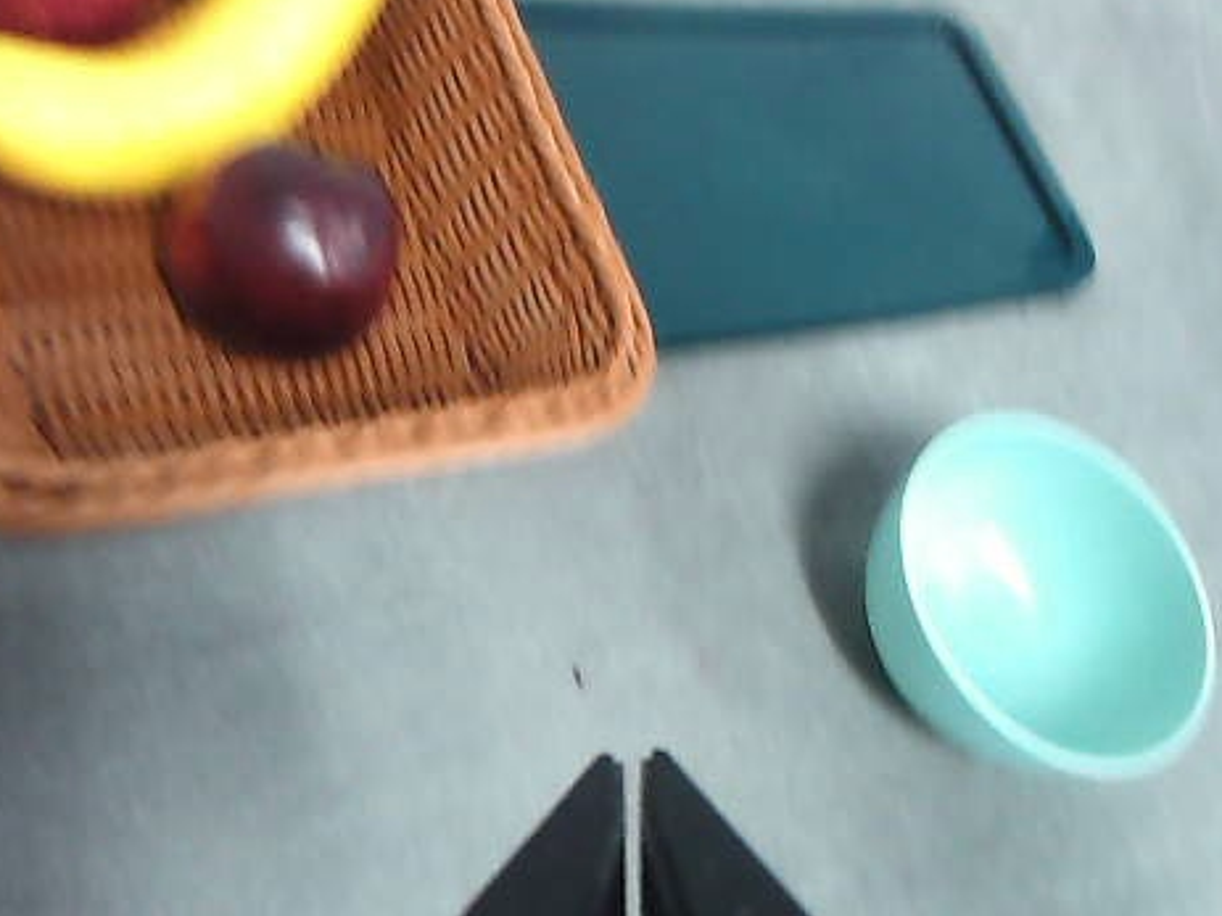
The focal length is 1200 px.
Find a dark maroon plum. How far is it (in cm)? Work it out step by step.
Pixel: (283, 246)
Endpoints: (182, 313), (389, 196)
Span in pixels = √((389 - 182)² + (313 - 196)²) = 238 px
True span ≈ 6.5 cm
Distance from the camera = focal length · true span / span in pixels = 1200 · 6.5 / 238 = 32.8 cm
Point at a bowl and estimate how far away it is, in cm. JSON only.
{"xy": [1046, 589], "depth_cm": 45.3}
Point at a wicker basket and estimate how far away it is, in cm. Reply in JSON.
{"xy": [534, 207], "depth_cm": 36.8}
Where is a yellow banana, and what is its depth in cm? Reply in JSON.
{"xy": [167, 80], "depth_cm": 33.6}
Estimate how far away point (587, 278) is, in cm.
35.6
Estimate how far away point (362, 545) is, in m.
0.354
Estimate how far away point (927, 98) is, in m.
0.547
